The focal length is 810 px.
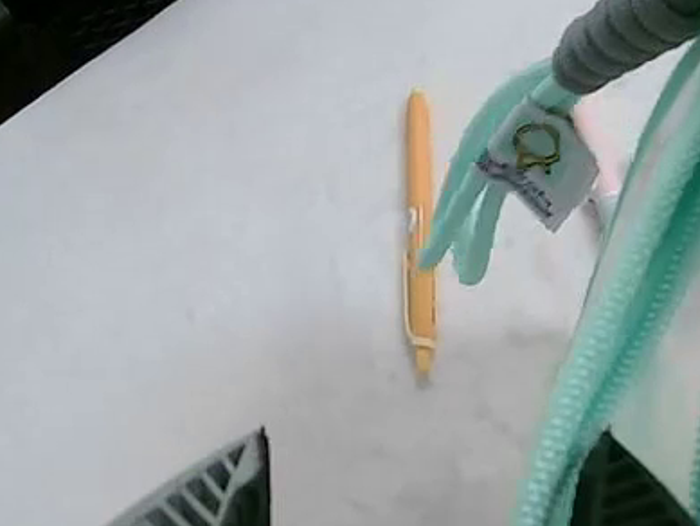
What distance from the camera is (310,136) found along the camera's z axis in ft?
1.300

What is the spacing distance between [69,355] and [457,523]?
205 millimetres

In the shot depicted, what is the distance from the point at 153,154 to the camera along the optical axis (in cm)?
42.2

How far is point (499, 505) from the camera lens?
30.4 cm

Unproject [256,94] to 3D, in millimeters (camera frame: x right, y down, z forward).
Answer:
(-48, -85, 416)

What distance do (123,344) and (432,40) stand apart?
20.7 centimetres

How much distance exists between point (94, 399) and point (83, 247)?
8.2 centimetres

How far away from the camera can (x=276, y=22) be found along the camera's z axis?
0.430 meters

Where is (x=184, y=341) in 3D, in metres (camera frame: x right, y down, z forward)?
(-0.077, 0.036, 0.374)

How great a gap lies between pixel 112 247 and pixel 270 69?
12.1 centimetres

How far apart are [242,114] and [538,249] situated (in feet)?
0.550

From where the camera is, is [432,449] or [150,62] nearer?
[432,449]

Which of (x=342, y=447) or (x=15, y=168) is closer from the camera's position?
(x=342, y=447)

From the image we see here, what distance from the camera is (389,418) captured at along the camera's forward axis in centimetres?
32.9

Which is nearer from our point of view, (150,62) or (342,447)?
(342,447)

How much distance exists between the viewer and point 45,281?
413 mm

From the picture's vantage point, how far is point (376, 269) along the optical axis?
1.174ft

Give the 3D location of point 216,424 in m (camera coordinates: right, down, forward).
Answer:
(-0.059, 0.071, 0.353)

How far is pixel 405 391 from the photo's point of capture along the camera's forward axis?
332 millimetres

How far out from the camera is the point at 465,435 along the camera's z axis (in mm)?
318
